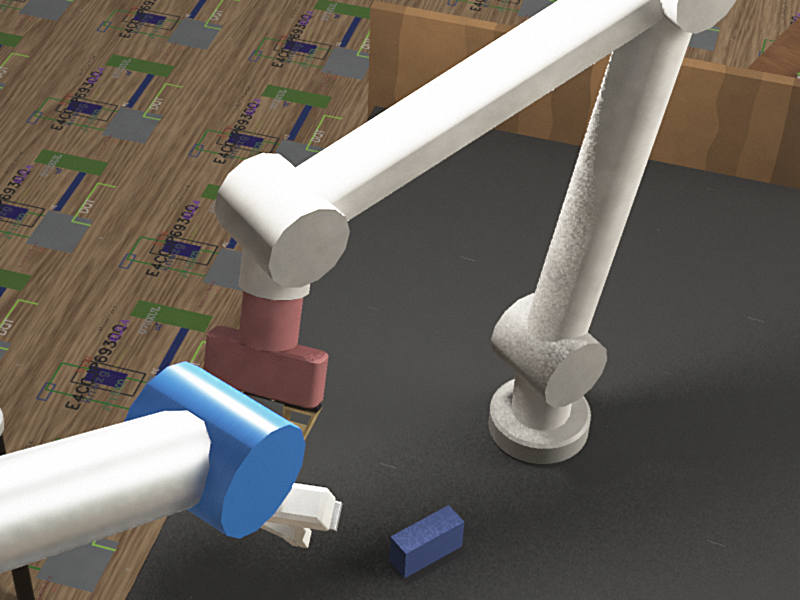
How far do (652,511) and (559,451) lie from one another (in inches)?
5.08

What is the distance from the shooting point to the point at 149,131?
11.873 feet

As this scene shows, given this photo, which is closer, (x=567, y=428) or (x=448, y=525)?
(x=448, y=525)

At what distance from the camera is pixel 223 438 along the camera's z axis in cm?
112.6

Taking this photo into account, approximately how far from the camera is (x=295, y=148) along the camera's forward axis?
3.591m

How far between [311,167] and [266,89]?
7.297ft

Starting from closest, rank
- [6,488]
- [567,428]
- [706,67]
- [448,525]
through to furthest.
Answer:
[6,488], [448,525], [567,428], [706,67]

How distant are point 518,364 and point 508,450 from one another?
128mm

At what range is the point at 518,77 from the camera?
1.569m

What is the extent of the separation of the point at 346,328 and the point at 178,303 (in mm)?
1173

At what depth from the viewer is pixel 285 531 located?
54.60 inches

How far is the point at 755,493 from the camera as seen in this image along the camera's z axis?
191.6 cm

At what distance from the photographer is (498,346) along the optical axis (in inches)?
74.36

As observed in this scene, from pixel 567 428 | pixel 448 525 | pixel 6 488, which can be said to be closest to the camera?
pixel 6 488

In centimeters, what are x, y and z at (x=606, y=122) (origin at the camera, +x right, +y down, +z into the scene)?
(21.5, -18.5, 168.7)

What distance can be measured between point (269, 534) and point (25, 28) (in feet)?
7.788

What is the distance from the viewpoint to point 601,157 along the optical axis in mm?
1705

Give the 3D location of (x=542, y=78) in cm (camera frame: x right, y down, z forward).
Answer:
(13.9, -21.5, 157.7)

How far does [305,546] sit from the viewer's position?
55.68 inches

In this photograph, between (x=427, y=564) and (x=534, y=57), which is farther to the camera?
(x=427, y=564)

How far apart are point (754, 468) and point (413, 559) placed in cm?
44.5

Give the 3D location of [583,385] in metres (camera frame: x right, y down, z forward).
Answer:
(0.213, 0.099, 1.883)

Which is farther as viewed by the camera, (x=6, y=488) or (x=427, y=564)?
(x=427, y=564)
